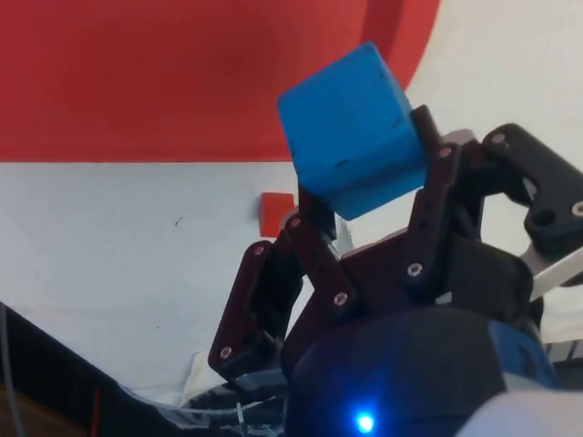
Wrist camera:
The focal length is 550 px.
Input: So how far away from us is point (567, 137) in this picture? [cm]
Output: 47.8 centimetres.
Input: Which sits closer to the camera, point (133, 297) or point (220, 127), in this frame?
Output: Point (220, 127).
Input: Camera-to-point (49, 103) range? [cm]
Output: 39.2 centimetres.
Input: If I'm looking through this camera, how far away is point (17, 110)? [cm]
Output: 39.4 centimetres.
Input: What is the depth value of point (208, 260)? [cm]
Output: 57.4 centimetres.
